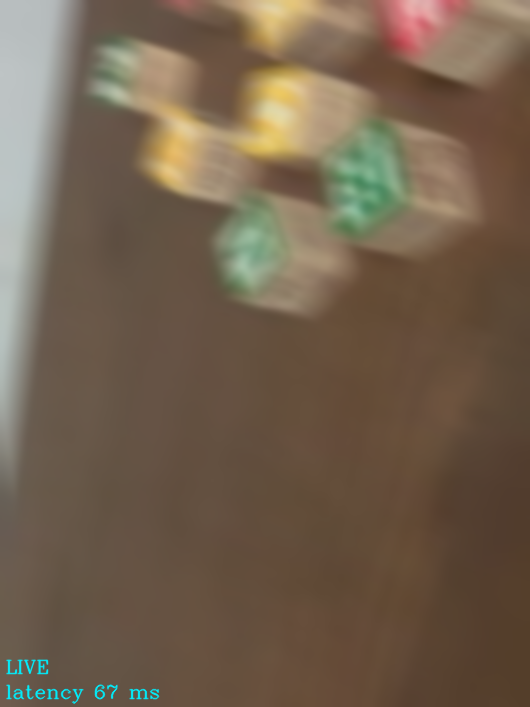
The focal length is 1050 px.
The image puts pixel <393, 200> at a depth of 320 millimeters.
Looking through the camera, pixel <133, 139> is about 525 millimeters away.
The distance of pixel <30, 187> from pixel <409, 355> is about 333 millimeters.
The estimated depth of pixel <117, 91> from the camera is 480 millimeters.
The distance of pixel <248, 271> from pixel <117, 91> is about 150 millimeters.
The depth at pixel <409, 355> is 350 millimeters.
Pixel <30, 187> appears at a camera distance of 610 millimeters.
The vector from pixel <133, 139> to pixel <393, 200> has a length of 237 millimeters.
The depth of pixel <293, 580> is 385 millimeters.
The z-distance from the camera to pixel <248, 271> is 376 millimeters.
